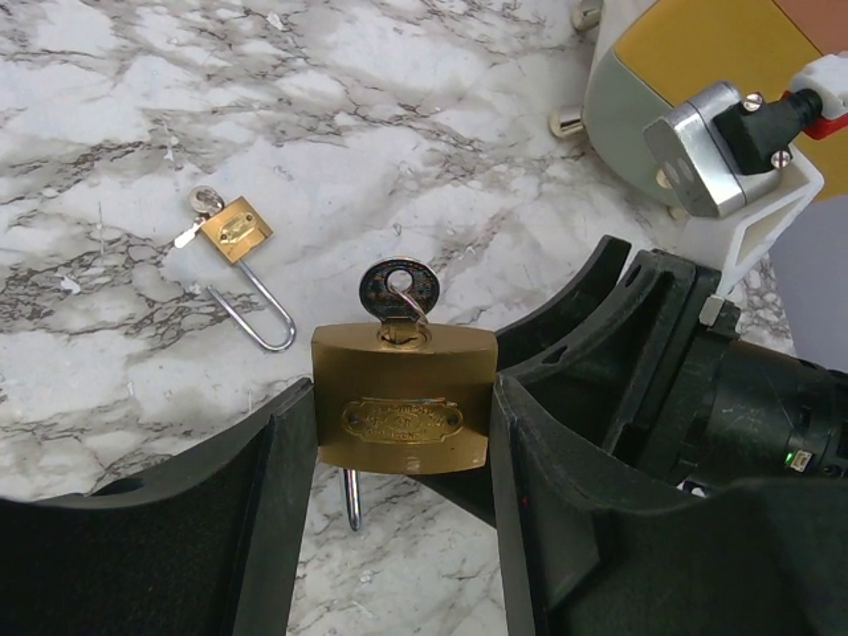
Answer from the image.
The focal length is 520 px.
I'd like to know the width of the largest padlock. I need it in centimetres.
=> About 4.7 centimeters.
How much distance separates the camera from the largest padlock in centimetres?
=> About 13.1 centimeters.
